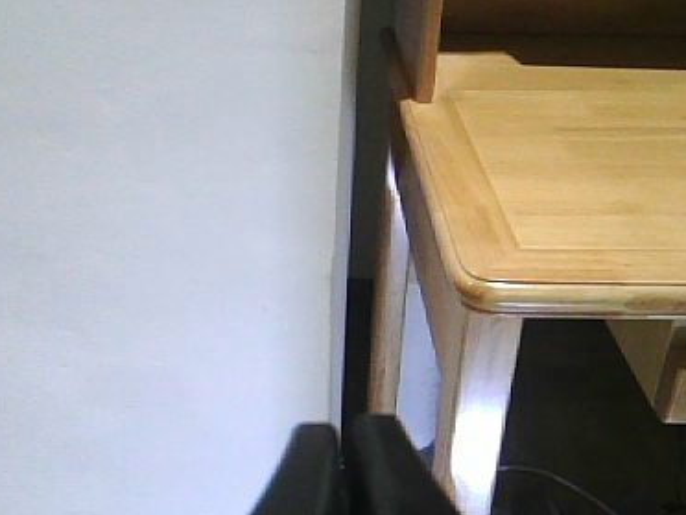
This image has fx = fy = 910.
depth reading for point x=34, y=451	95 cm
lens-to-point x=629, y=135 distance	75 cm
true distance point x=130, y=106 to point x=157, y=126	3 cm
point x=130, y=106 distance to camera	78 cm
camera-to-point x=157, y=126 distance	79 cm
